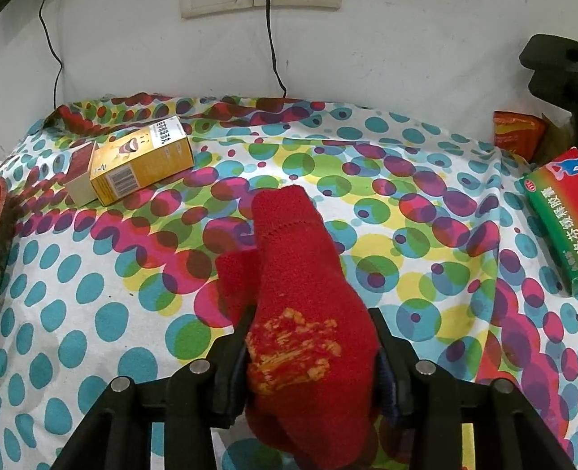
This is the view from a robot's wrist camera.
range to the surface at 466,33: 6.9 in
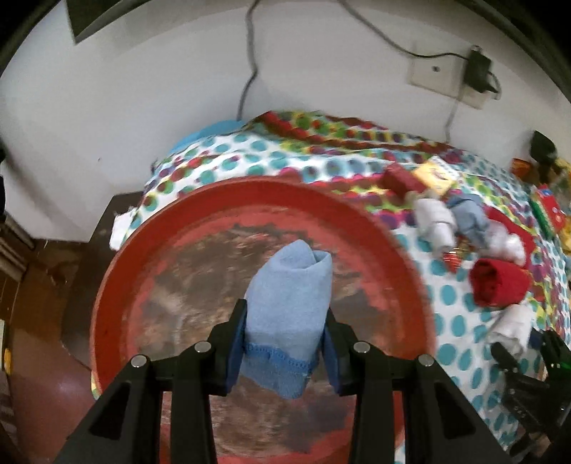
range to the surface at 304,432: 5.3 in
